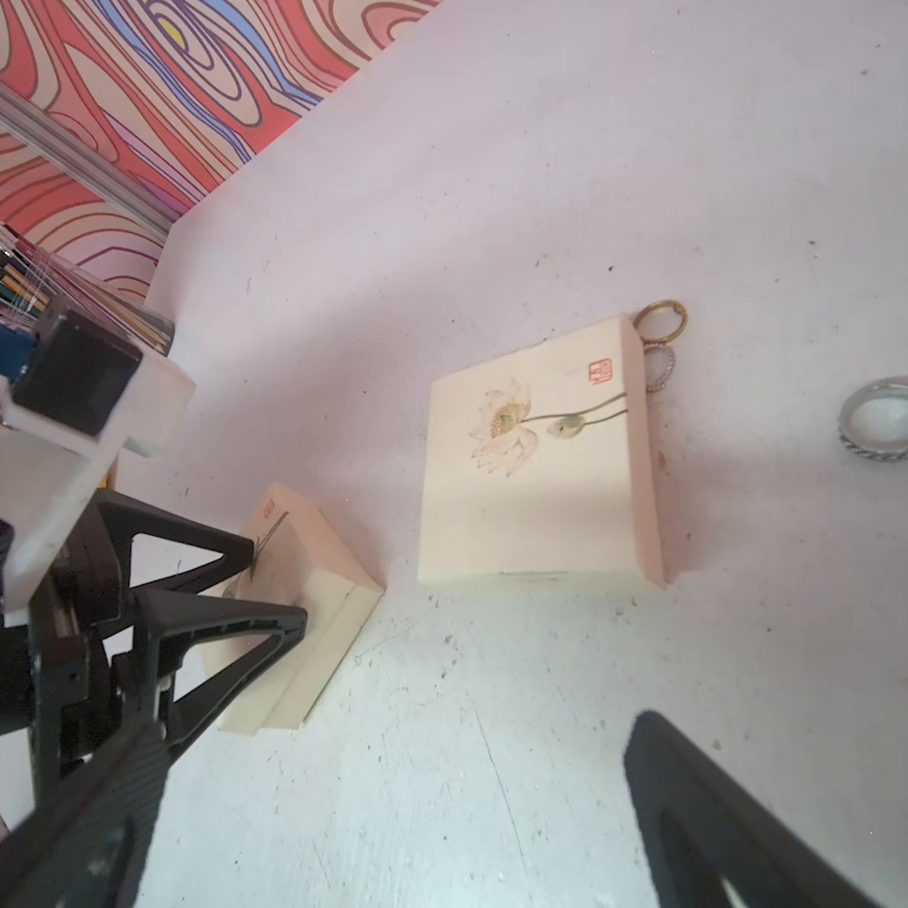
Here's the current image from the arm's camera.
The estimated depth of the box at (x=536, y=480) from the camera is 0.193 meters.
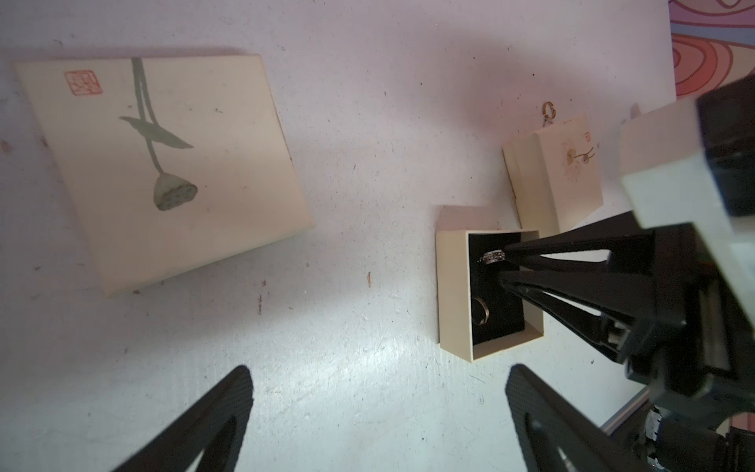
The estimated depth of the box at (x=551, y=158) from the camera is 0.222 meters.
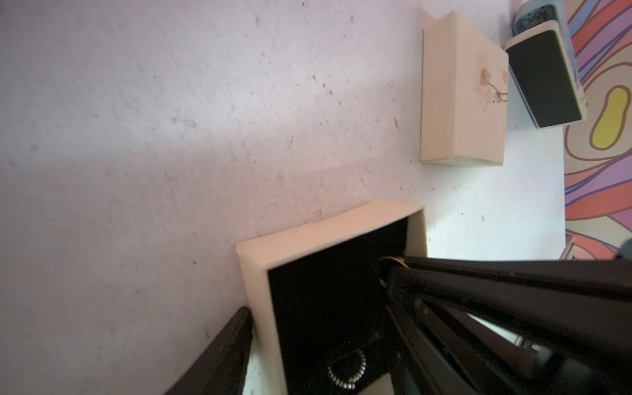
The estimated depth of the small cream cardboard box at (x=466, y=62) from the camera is 0.145 meters.
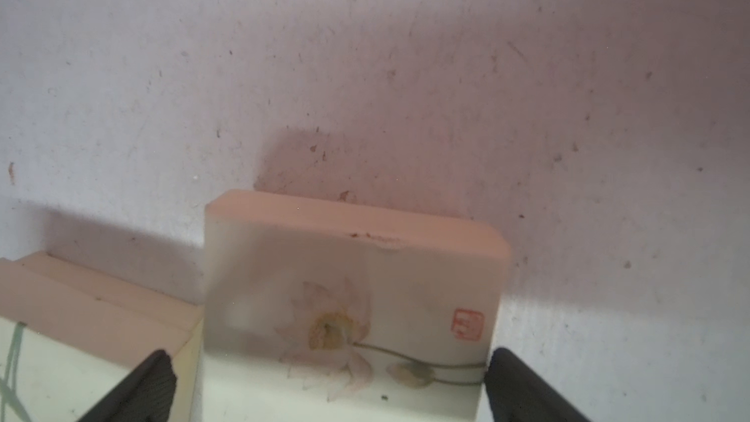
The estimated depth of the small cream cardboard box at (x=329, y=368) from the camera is 0.098 meters.
